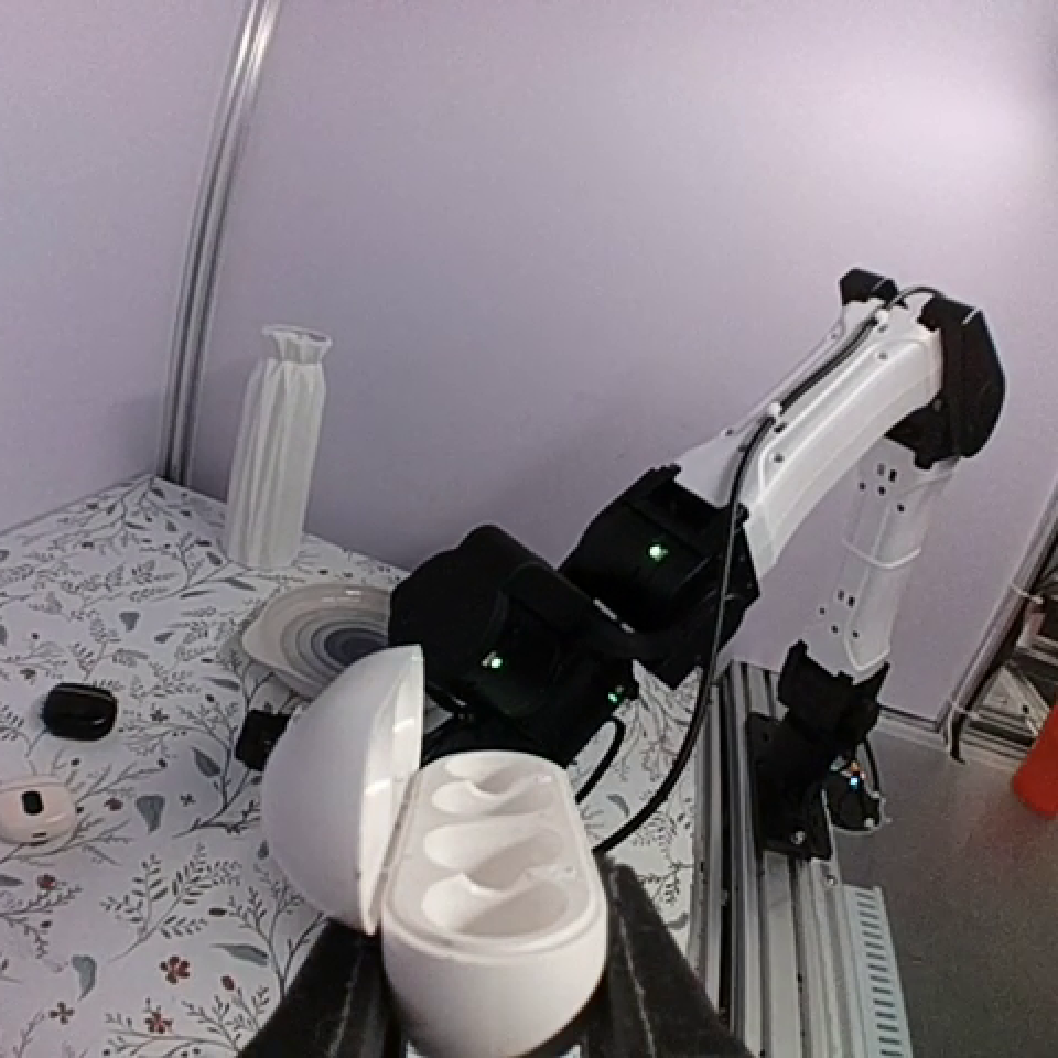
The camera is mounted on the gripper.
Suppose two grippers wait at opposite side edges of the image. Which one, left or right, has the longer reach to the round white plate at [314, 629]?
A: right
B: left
A
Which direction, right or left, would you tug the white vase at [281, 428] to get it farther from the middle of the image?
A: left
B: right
A
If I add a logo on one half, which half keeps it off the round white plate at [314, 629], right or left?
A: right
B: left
A
